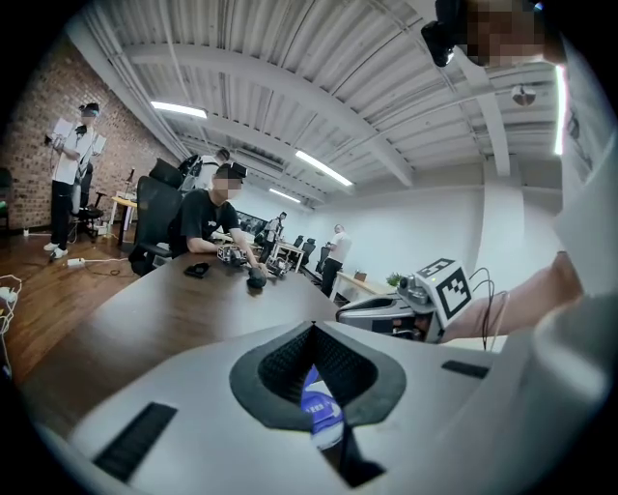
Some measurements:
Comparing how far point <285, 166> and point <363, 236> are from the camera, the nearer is point <363, 236>.
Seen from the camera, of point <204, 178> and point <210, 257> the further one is point <204, 178>.
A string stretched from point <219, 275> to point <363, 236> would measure 307 centimeters.
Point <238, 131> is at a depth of 243 centimeters.
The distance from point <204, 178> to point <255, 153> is 286 centimeters.
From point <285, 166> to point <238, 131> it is 172 centimeters.
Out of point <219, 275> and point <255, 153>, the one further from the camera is point <255, 153>.
